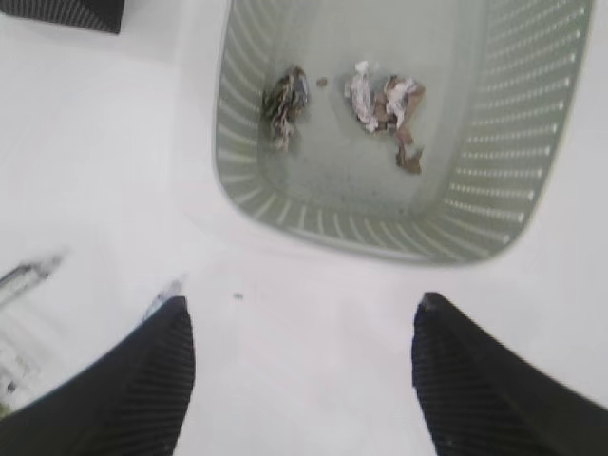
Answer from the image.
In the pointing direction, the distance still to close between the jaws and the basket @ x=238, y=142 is 13.9 centimetres.
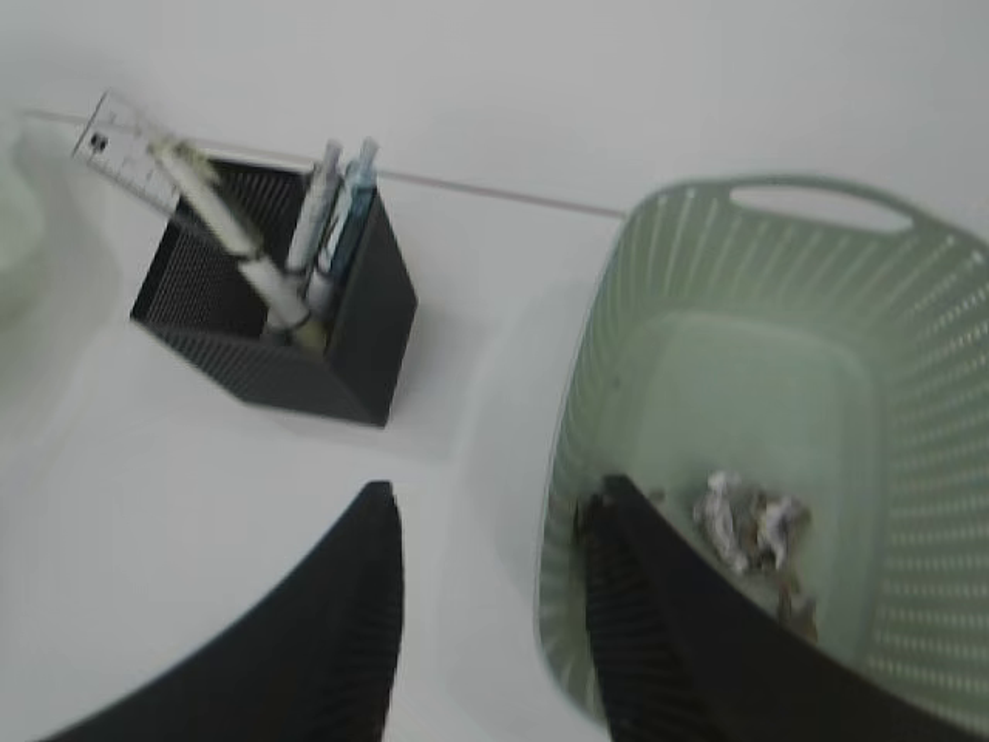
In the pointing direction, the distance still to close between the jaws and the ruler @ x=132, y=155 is 16.3 centimetres.
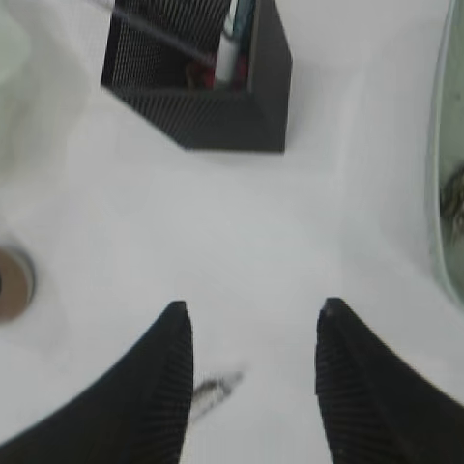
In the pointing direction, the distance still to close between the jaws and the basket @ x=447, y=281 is 6.5 centimetres.
